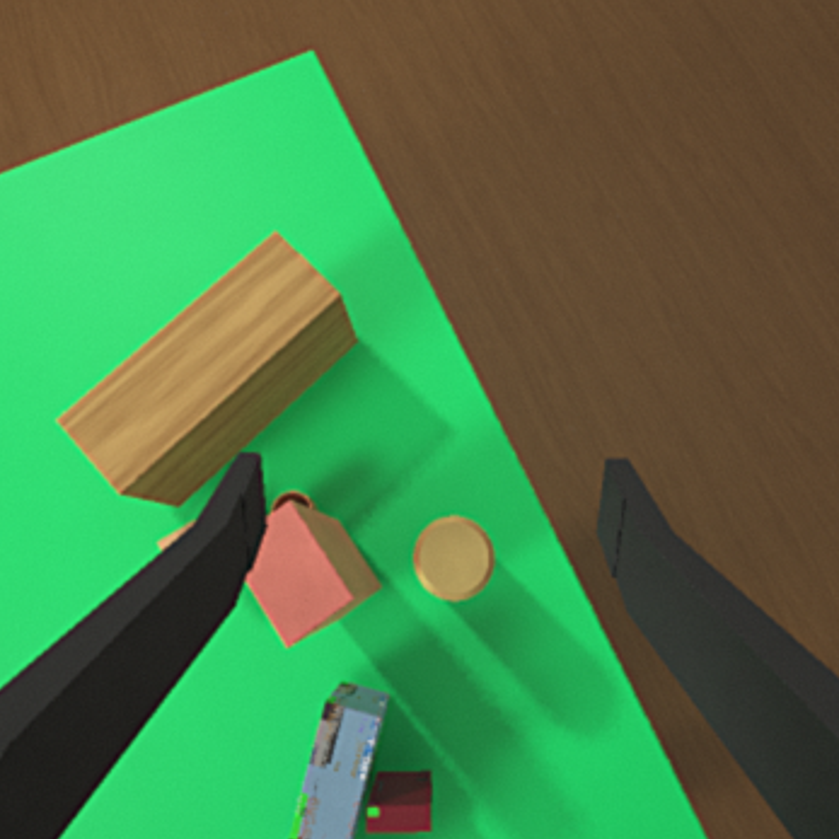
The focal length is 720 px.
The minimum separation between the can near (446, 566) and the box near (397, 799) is 0.130 m.
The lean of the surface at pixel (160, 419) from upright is 90°.
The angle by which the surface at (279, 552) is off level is 0°.
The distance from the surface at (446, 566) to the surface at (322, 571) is 0.098 m.
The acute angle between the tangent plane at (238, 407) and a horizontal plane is 90°.
